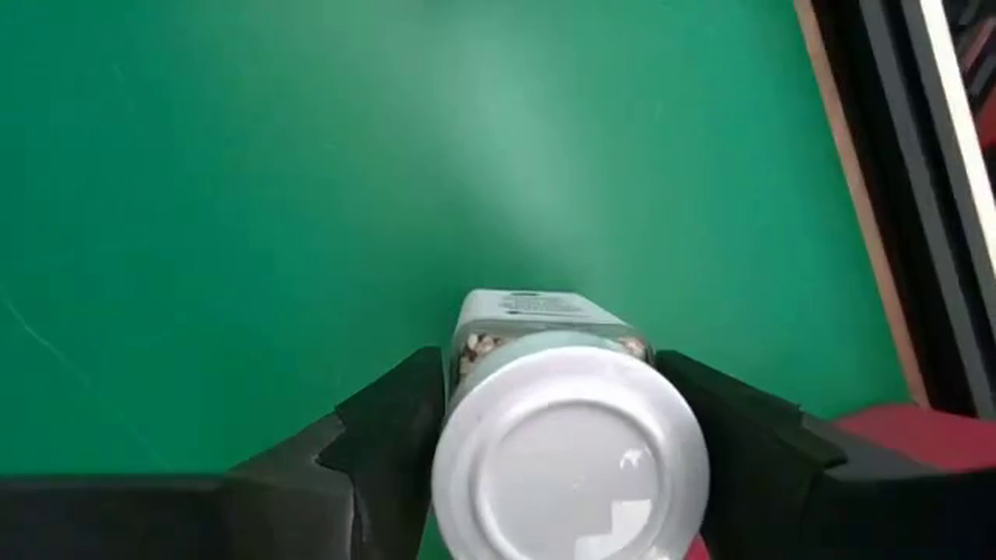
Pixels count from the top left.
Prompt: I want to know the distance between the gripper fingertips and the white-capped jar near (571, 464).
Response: 3.6 cm

